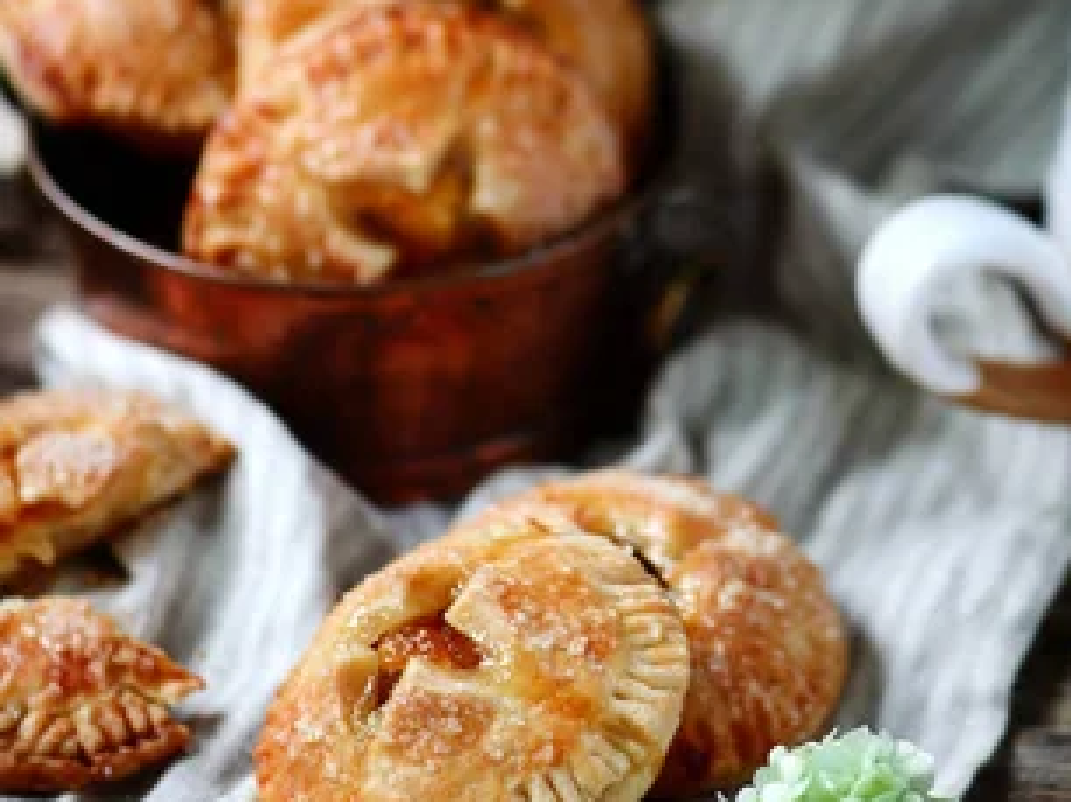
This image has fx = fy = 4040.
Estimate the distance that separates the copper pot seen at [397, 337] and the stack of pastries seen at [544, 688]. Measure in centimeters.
13.1 cm
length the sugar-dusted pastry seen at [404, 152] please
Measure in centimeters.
9.2 cm
